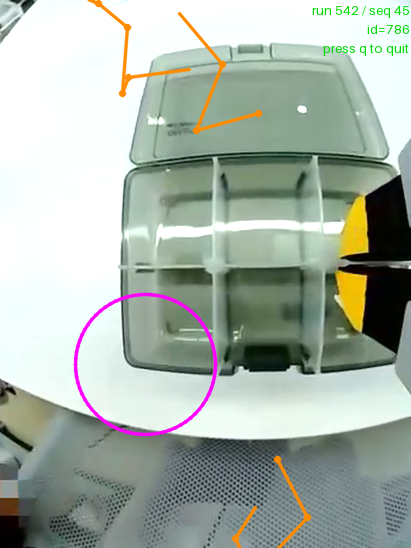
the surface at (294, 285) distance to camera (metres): 0.162
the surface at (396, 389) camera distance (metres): 0.145
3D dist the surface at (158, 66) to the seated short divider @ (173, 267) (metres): 0.167
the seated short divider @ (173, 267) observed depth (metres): 0.177
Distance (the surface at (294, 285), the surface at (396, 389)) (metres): 0.129
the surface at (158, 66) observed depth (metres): 0.151
